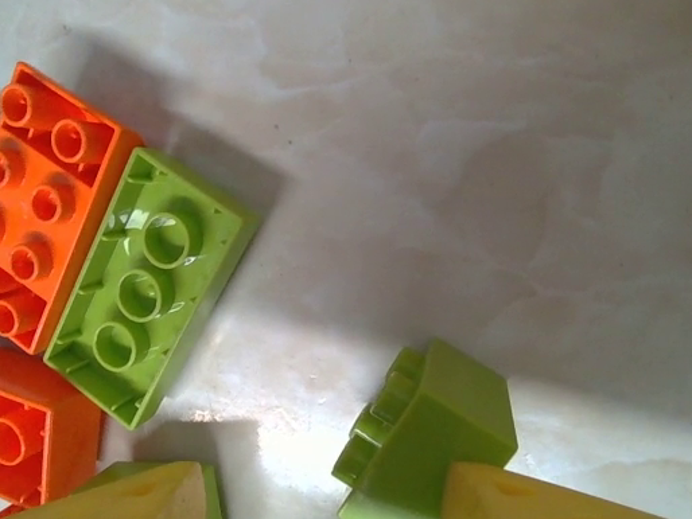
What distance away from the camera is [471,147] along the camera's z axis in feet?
0.373

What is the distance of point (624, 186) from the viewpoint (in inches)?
4.22

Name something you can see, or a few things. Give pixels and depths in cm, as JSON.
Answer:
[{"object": "studded orange brick", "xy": [34, 222], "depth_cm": 12.3}, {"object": "flat green brick", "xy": [150, 284], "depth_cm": 12.9}, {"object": "tipped green brick", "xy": [424, 451], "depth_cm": 9.5}]

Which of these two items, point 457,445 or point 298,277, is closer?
point 457,445

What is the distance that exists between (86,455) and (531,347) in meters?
0.119

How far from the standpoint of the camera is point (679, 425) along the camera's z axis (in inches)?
4.31

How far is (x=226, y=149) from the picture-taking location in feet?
0.421

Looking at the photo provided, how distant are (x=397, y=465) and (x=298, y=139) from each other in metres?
0.074

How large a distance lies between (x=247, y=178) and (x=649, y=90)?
3.38 inches

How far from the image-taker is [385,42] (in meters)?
0.116

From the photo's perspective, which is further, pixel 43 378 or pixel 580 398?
pixel 43 378

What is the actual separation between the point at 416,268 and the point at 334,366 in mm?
31

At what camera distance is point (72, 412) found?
131mm

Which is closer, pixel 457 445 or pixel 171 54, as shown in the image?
pixel 457 445

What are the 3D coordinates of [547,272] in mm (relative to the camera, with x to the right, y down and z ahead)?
(42, 3, 113)

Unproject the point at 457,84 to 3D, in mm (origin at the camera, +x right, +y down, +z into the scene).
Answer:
(23, -36, 113)

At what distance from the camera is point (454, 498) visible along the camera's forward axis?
8.8 centimetres

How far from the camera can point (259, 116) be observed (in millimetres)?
125
